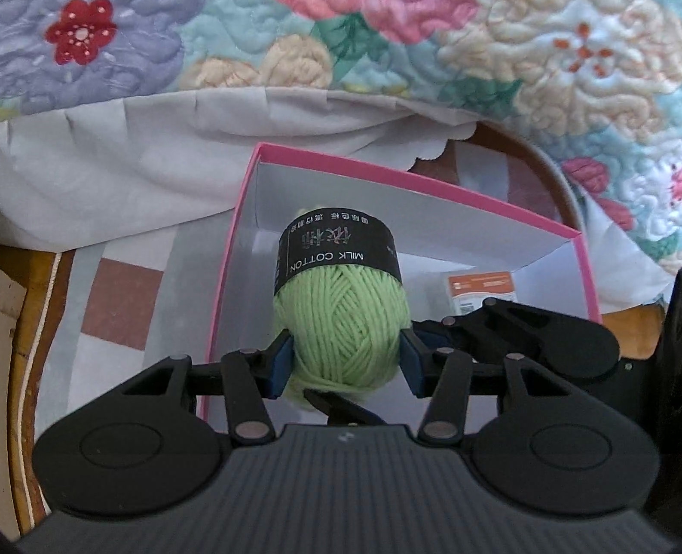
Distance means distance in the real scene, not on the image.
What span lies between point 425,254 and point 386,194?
0.287ft

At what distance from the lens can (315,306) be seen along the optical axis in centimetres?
13.3

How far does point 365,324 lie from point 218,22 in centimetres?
19.7

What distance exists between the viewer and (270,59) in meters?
0.17

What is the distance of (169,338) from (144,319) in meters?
0.03

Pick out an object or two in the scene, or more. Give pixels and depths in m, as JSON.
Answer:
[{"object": "yarn ball", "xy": [341, 324], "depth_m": 0.130}]

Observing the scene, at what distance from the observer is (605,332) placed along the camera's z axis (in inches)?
4.61

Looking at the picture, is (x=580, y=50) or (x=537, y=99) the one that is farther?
(x=537, y=99)

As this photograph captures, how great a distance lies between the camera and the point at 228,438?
0.199 feet

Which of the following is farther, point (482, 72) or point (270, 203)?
point (270, 203)

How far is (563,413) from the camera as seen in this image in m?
0.06

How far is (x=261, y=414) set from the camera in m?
0.07

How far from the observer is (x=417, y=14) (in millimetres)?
138

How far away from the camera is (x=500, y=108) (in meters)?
0.19

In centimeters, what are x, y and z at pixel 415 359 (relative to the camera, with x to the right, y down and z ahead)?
(2.6, 2.9, 11.0)

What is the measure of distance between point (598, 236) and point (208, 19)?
0.37 metres

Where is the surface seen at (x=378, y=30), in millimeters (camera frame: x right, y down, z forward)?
(23, -156, 159)

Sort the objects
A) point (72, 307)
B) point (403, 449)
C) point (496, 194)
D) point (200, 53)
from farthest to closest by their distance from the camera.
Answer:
point (496, 194), point (72, 307), point (200, 53), point (403, 449)
